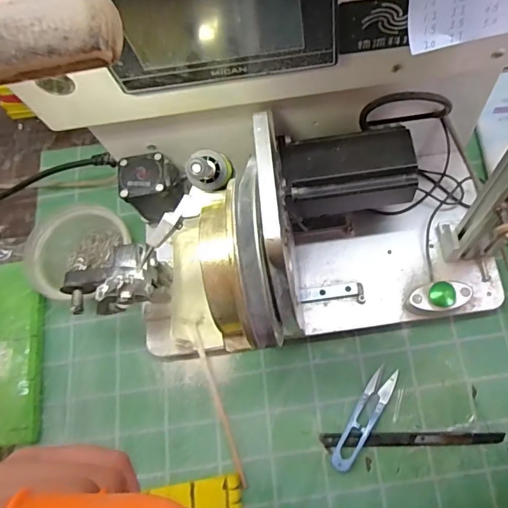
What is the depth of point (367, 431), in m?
0.421
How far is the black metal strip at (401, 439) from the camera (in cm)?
42.3
